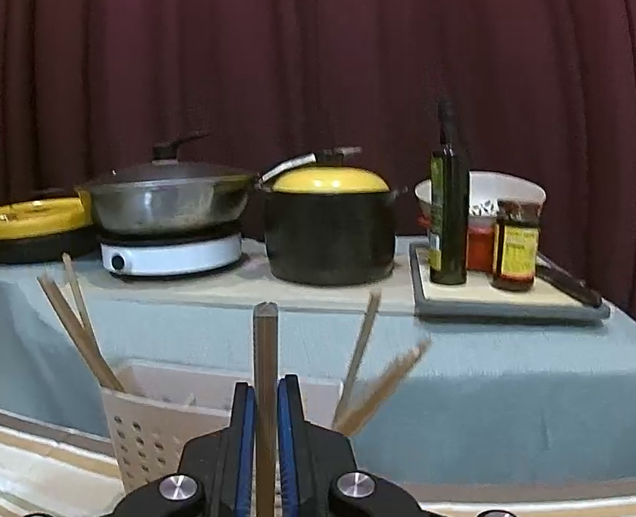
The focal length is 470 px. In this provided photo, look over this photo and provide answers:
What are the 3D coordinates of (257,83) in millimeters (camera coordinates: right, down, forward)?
(-136, -417, 1041)

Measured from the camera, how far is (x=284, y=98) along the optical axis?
1072mm

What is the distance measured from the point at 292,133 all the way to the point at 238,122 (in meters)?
0.133

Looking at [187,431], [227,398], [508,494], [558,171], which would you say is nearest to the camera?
[187,431]

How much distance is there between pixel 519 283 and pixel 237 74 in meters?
0.786

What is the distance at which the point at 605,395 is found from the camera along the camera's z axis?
18.92 inches

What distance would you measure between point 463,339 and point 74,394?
1.864 ft

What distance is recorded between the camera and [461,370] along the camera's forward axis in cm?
52.1

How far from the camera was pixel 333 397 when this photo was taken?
0.344 m

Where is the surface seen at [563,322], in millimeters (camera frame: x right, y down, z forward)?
(342, 83, 573)

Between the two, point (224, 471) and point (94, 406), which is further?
point (94, 406)

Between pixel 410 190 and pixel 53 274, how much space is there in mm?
757

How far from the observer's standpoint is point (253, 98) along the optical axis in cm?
104.9

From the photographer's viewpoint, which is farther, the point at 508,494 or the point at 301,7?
the point at 301,7

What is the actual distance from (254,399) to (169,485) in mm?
39

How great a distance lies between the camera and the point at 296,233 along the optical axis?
0.706 m

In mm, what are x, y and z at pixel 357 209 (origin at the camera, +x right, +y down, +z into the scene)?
(59, -72, 682)

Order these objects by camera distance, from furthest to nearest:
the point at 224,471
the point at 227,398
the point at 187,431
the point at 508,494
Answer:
the point at 508,494 > the point at 227,398 > the point at 187,431 > the point at 224,471

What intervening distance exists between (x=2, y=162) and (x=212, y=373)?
1124 millimetres

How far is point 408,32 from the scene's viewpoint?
93.1 cm

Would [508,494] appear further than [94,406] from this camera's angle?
No

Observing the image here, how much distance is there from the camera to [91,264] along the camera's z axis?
80.5cm

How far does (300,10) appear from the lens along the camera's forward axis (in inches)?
39.73
